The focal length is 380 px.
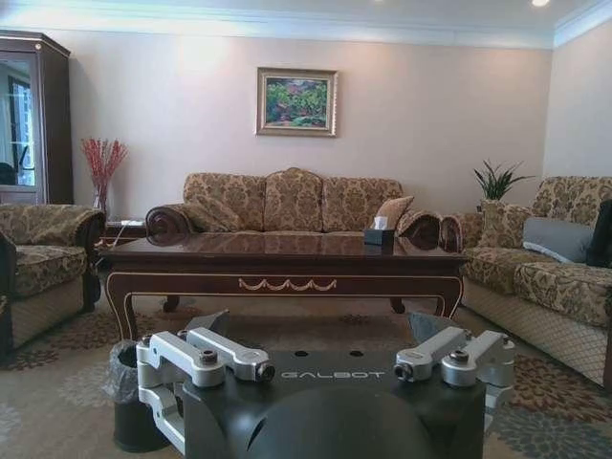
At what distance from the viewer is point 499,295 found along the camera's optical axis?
2.126m

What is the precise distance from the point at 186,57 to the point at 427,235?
2747mm

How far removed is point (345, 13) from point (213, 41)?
1.277 metres

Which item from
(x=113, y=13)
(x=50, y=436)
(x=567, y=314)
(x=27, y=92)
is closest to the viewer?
(x=50, y=436)

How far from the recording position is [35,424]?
121.9 cm

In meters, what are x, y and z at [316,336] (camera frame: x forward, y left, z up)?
(2.042, -0.081, -0.568)

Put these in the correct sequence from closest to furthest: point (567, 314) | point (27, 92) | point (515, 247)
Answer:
point (567, 314) → point (515, 247) → point (27, 92)

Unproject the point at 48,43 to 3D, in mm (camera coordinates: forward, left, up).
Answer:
(3151, 2146, 1601)

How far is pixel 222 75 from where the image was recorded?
3.578m

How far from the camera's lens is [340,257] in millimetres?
1691

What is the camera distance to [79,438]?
3.788ft

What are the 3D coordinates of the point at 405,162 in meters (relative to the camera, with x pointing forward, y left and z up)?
(3.734, -1.044, 0.698)

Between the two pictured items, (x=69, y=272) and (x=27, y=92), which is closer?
(x=69, y=272)

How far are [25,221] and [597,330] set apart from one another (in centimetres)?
295.0

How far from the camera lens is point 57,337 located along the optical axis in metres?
1.943

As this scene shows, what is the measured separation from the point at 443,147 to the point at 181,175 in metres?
2.610

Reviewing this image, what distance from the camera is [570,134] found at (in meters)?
3.483

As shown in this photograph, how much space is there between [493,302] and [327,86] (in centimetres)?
248.0

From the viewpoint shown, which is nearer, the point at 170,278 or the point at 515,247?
the point at 170,278

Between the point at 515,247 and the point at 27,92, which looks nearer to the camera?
the point at 515,247

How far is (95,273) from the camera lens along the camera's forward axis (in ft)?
7.753

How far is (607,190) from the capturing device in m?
2.162

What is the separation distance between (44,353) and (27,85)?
255.2 cm
